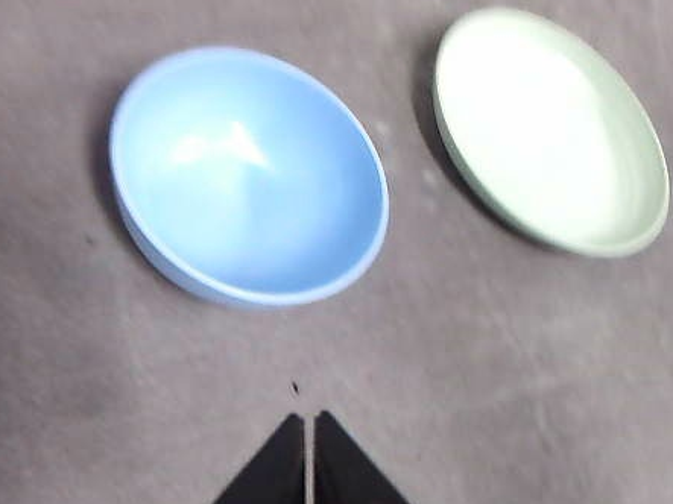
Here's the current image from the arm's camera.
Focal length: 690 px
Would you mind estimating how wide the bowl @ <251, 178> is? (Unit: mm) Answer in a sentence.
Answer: I'd put it at 143 mm.
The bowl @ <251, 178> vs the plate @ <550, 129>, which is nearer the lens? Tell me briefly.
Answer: The bowl.
